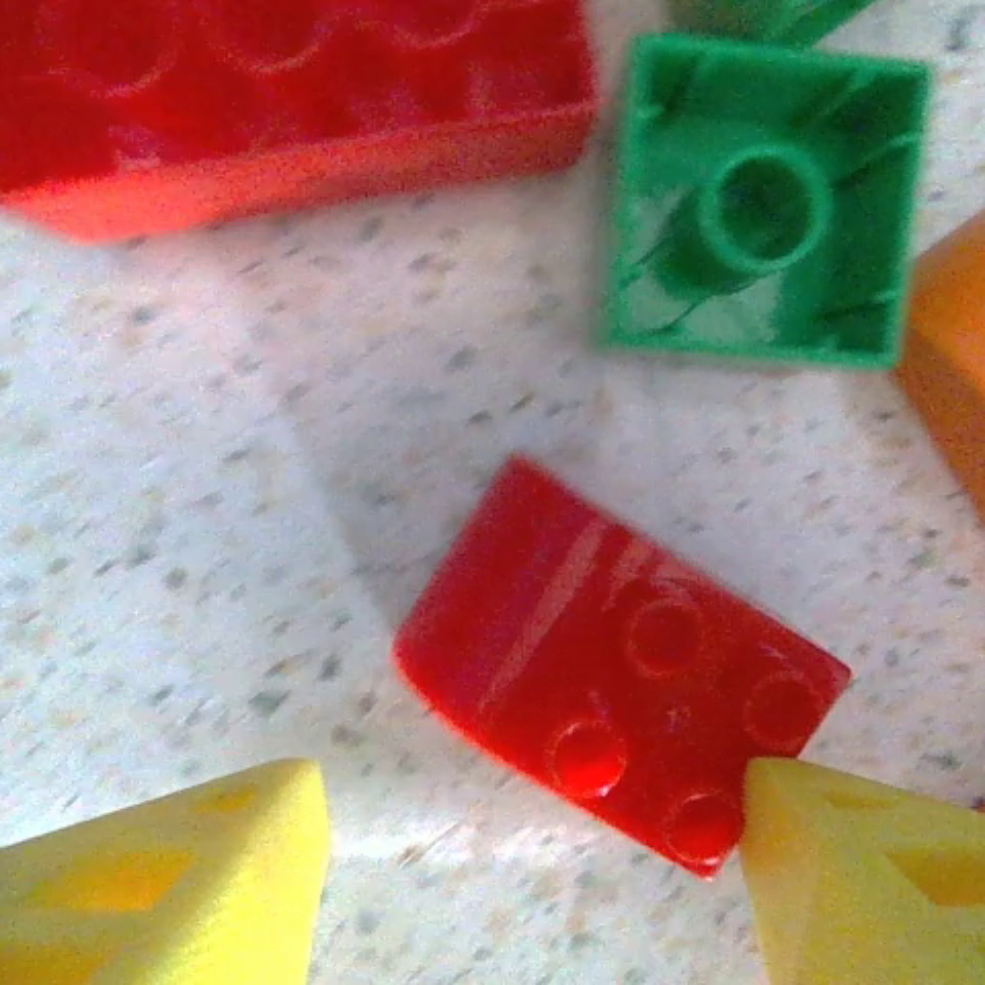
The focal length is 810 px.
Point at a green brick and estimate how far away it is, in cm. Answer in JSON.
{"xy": [764, 206], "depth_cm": 9.1}
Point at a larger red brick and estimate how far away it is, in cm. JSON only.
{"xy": [273, 93], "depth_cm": 8.2}
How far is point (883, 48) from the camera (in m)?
0.104
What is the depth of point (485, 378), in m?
0.107
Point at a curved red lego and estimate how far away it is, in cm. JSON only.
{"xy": [620, 657], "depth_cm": 9.3}
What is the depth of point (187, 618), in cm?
11.0
